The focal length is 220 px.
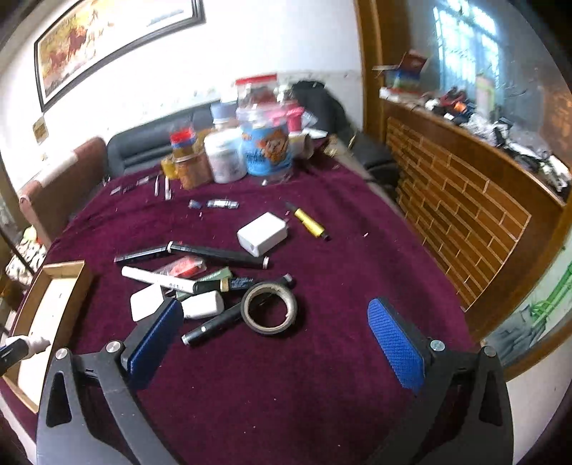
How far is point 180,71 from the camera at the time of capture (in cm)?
118.3

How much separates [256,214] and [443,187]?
0.780 metres

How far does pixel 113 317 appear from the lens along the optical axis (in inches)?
9.52

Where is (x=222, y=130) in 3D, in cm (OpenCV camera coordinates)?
(-12.6, -25.0, 47.5)

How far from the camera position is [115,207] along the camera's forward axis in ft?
1.615

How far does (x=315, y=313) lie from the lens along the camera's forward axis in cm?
22.9

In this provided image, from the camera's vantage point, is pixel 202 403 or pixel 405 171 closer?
pixel 202 403

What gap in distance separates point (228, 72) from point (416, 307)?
171.1 centimetres

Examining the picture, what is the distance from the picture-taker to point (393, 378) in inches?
6.18

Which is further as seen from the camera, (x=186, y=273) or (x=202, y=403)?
(x=186, y=273)

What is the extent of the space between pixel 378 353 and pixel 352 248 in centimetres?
15.0

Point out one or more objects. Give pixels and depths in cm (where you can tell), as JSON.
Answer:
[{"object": "black tape roll", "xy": [268, 307], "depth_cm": 24.3}, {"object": "wooden cabinet", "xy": [464, 214]}, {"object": "white marker", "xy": [159, 280], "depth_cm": 25.8}, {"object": "yellow knife", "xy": [310, 224], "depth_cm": 33.0}]

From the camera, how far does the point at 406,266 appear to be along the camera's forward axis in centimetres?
23.2

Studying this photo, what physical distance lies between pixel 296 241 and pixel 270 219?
5.0cm

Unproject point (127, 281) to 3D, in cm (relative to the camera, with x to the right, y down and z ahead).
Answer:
(-23.8, 7.5, 29.2)

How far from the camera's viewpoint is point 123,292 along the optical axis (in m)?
0.276

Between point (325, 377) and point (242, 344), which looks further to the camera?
point (242, 344)

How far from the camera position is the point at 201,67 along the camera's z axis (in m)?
1.193
